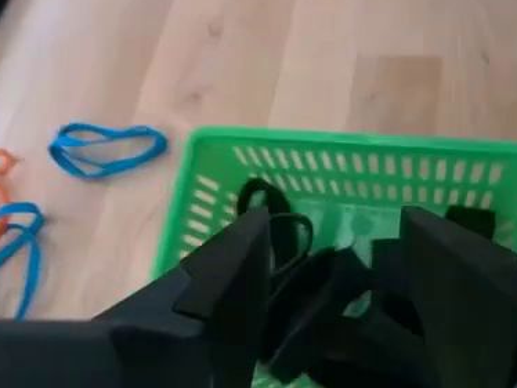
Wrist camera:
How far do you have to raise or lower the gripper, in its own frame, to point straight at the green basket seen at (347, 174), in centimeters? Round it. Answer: down by 2 centimetres
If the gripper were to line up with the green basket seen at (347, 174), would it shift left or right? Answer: right
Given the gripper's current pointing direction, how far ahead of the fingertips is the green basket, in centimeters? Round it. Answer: 9 centimetres
